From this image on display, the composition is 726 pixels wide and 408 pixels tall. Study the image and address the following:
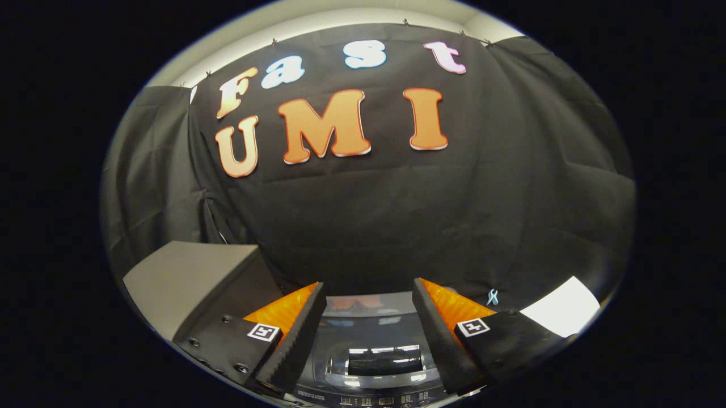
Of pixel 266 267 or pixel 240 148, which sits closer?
pixel 266 267

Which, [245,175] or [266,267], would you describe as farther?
[245,175]

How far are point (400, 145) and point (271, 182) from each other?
23.08 inches

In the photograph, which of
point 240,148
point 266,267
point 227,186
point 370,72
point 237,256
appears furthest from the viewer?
point 227,186

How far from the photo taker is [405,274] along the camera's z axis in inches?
34.83

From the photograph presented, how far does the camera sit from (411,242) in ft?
2.673

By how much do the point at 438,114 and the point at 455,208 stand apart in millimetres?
469

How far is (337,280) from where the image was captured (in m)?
0.952

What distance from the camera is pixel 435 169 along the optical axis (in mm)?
704

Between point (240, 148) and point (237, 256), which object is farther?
point (240, 148)

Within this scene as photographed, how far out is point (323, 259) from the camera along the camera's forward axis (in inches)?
35.68

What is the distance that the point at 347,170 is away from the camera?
72.0cm

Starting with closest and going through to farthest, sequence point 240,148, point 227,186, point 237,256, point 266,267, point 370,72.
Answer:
point 237,256, point 266,267, point 370,72, point 240,148, point 227,186

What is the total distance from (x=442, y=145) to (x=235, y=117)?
1.018 meters

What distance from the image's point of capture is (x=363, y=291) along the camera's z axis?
3.149 feet

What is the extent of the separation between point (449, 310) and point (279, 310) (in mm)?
108

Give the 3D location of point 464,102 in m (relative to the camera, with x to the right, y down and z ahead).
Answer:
(0.431, -0.557, 0.601)

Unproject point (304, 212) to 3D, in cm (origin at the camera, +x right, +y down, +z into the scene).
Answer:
(-28.2, 0.3, 79.7)

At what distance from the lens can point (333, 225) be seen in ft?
2.664

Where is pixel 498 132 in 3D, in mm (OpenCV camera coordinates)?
(610, -421, 628)

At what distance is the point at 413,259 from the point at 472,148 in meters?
0.647

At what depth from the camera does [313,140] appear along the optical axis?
0.679 m

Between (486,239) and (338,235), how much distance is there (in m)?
0.750
